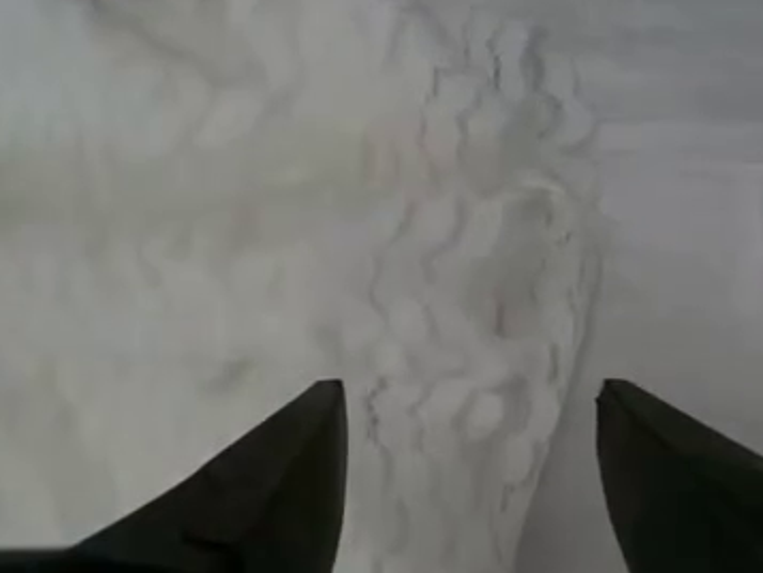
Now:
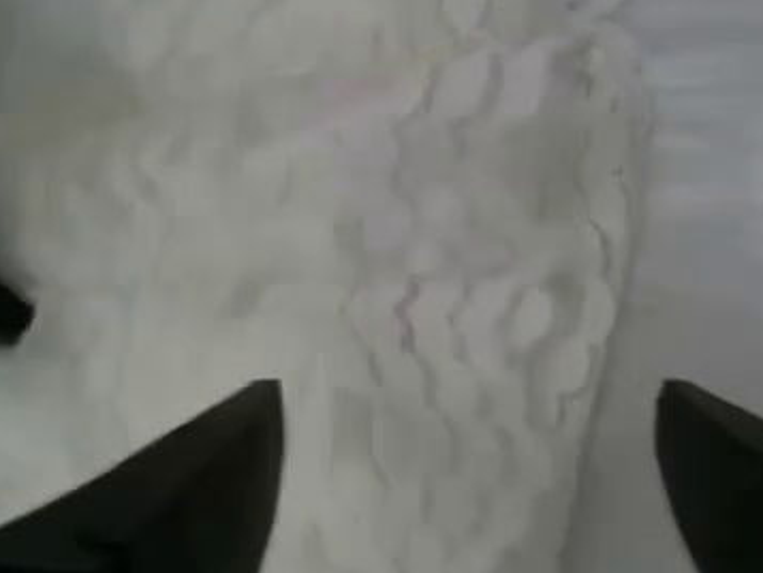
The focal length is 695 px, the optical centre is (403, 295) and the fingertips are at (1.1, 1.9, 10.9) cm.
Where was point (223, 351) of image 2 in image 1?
[203, 423]
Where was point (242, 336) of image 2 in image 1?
[222, 410]
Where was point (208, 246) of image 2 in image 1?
[197, 330]
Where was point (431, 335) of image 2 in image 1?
[393, 425]
